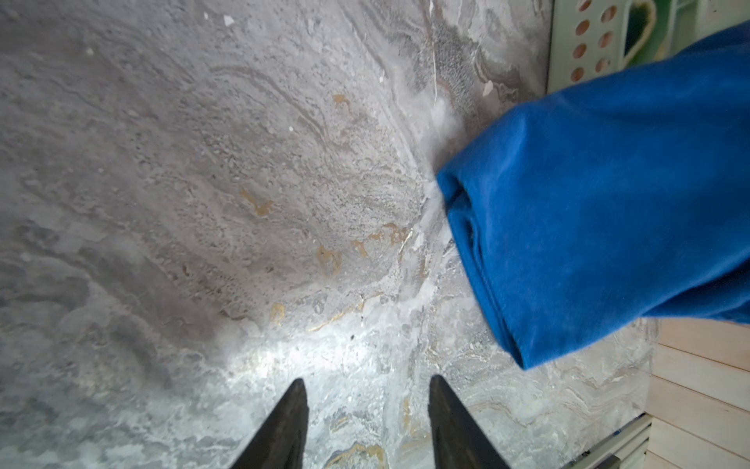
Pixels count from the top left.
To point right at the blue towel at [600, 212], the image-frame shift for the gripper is up.
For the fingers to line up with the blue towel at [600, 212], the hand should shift 14.7 centimeters right.
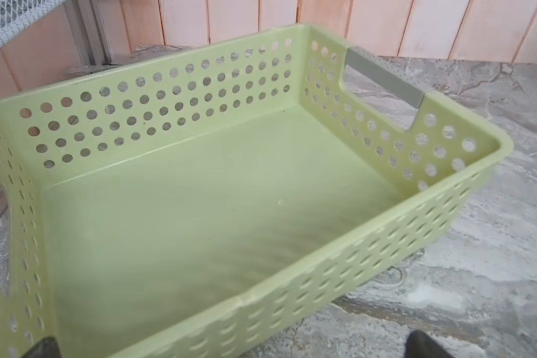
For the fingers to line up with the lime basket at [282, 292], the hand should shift 2.4 centimeters right.
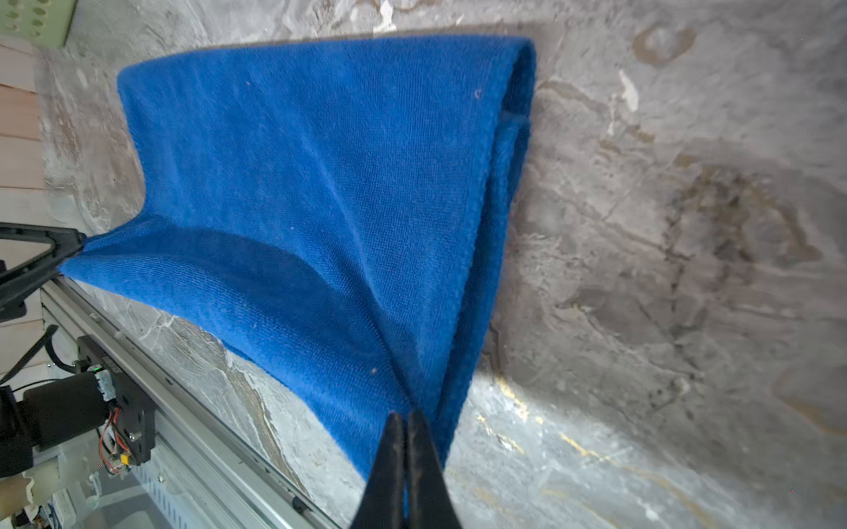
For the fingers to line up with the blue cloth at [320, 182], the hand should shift 4.1 centimeters left.
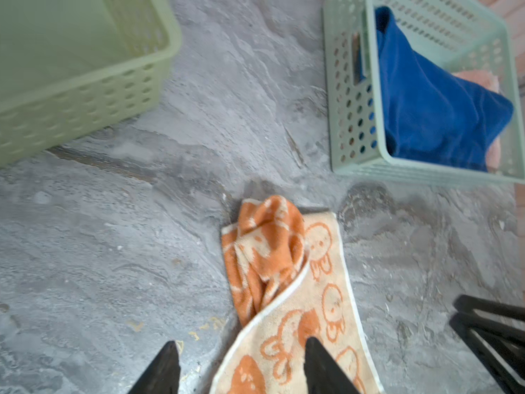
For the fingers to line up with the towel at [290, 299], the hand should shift 5.1 centimeters right.
